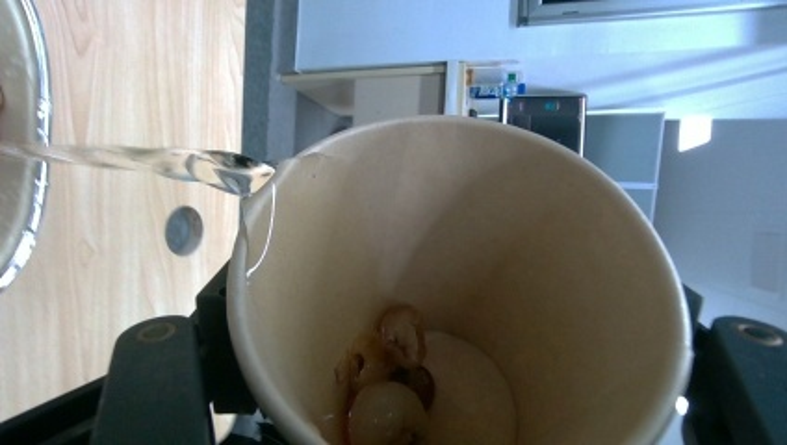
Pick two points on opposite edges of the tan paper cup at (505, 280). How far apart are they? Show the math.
True size ≈ 7.8 cm
Edge pixels: (229, 280), (678, 280)
Size in pixels = 678 - 229 = 449 px
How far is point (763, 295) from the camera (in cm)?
218.5
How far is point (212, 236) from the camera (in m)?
0.435
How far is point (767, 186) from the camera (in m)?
2.081
